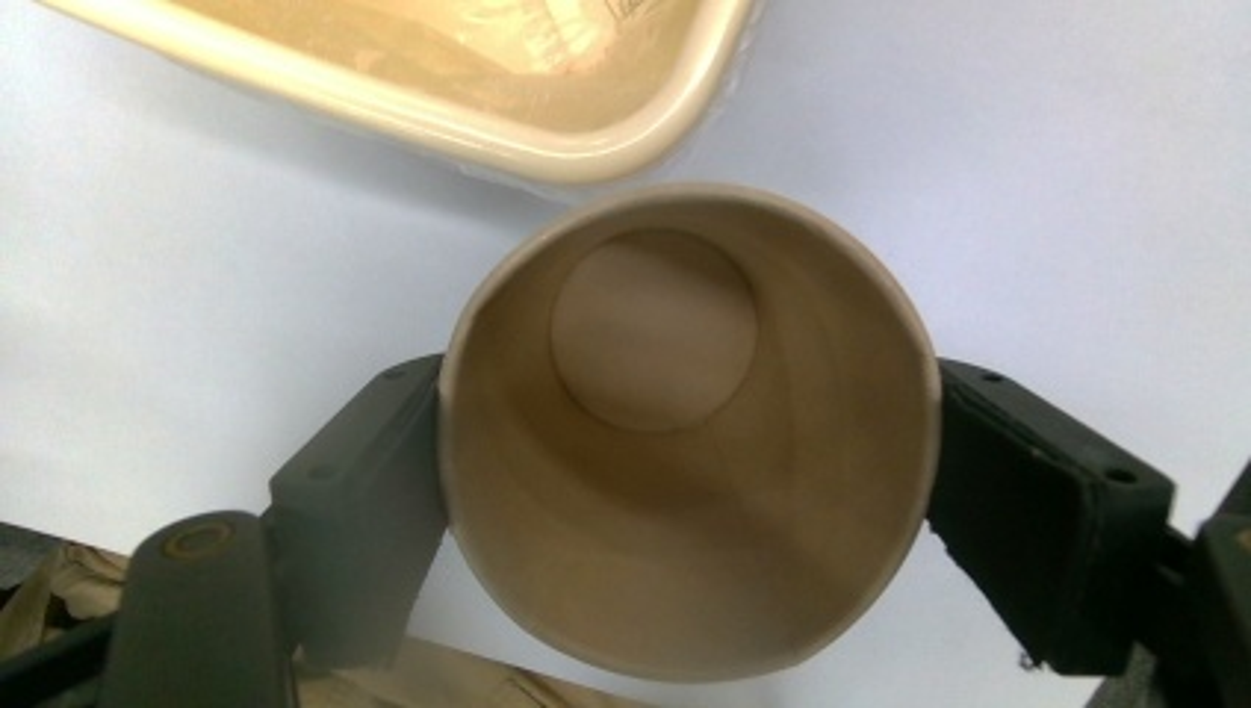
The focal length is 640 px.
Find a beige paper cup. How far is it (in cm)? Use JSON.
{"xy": [688, 384], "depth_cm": 16.4}
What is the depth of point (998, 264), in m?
0.276
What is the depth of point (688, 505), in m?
0.128
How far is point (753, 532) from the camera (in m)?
0.109
